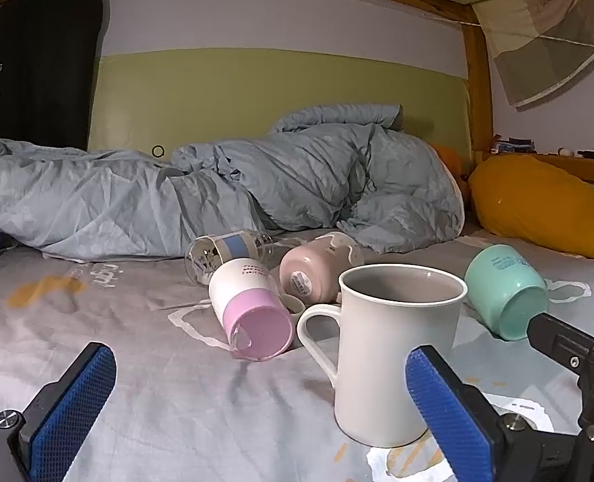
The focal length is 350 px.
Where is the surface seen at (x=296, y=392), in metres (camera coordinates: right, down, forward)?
(0.002, 0.119, 0.253)

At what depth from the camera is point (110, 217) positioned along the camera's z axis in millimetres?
538

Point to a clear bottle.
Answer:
[223,253]

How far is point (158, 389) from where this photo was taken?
23.6 cm

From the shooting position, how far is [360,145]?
0.889 meters

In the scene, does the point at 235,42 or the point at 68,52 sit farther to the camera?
the point at 235,42

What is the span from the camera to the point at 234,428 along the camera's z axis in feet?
0.671

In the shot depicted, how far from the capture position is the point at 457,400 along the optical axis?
0.076m

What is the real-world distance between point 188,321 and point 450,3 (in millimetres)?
1515

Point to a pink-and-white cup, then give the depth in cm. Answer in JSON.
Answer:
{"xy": [251, 311], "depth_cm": 29.7}

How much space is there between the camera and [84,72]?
81.2 centimetres

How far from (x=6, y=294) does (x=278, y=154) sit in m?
0.620

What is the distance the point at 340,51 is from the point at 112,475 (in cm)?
124.7

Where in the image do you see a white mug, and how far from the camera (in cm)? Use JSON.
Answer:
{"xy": [394, 349], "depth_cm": 17.9}

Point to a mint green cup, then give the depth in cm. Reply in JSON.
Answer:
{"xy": [506, 292], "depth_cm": 30.7}

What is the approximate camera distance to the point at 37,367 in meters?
0.222

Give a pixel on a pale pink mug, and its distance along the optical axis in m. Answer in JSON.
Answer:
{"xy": [313, 264], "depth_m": 0.408}

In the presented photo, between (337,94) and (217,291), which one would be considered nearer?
(217,291)

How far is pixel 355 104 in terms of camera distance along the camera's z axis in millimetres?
955

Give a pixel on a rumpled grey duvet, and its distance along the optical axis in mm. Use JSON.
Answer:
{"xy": [204, 192], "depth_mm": 678}

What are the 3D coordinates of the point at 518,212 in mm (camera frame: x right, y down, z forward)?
(576, -74, 758)

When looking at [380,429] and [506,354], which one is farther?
[506,354]

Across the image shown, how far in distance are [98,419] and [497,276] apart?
39.2 centimetres
